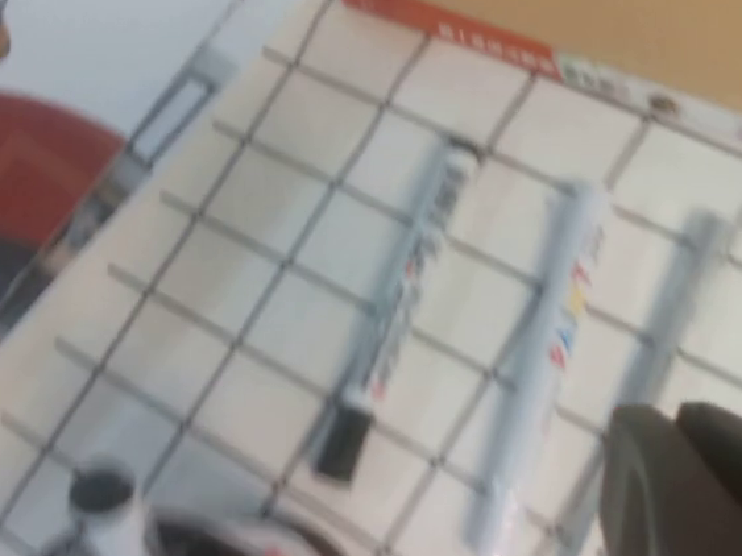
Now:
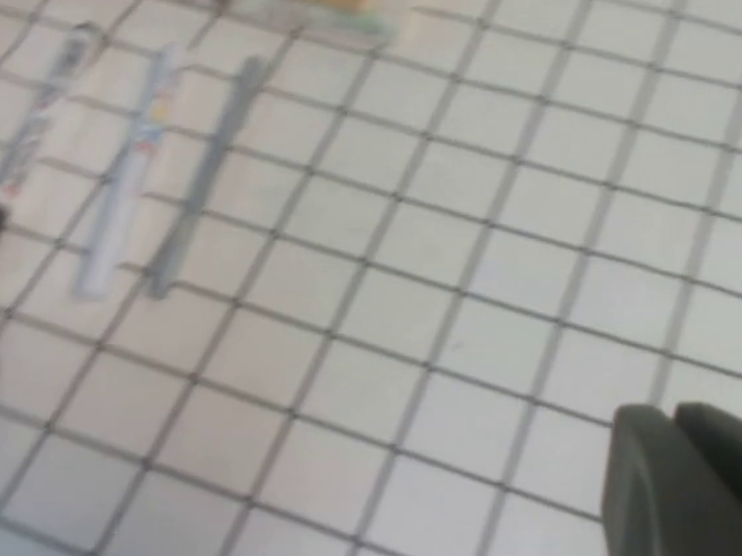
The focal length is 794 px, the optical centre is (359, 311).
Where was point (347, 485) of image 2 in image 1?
out of view
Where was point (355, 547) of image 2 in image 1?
out of view
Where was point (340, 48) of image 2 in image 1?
out of view
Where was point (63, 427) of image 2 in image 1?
out of view
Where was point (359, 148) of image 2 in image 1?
out of view
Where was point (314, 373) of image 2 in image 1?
out of view
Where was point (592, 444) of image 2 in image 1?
out of view
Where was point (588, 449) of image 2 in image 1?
out of view
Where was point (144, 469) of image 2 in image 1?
out of view
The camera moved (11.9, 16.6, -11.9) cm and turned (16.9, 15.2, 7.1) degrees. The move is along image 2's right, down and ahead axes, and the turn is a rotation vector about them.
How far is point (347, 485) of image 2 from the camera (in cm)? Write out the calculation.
Same point in image 1: out of view, so can't triangulate
Depth ≈ 33.0 cm
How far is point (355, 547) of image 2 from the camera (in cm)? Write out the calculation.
Same point in image 1: out of view, so can't triangulate
Depth ≈ 31.8 cm
